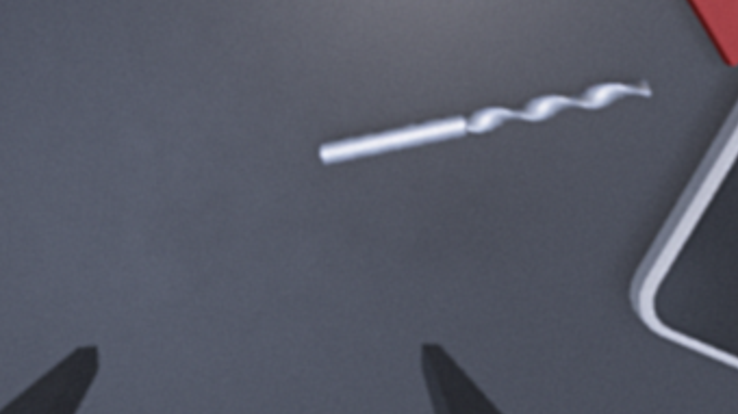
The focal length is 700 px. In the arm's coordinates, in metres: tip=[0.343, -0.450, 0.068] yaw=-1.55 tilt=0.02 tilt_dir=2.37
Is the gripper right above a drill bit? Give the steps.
Drill bit: pixel (472, 122)
Where the gripper would land: (271, 294)
Error right in the picture ≈ 0.044 m
Error up in the picture ≈ 0.041 m
Picture right, in the arm's axes = (cos(yaw), sin(yaw)) = (cos(-1.55), sin(-1.55)) = (0.021, -1.000)
Picture up, in the arm's axes = (-sin(yaw), cos(yaw)) = (1.000, 0.021)
Move = error right · picture right + error up · picture up = 0.044 · (0.021, -1.000) + 0.041 · (1.000, 0.021) = (0.042, -0.043) m
Goal = tip + move = (0.343, -0.450) + (0.042, -0.043) = (0.385, -0.493) m
Distance to move = √(0.042² + (-0.043)²) = 0.060 m
Lined up (within 0.02 m)? 0.060 ≥ 0.02, so no
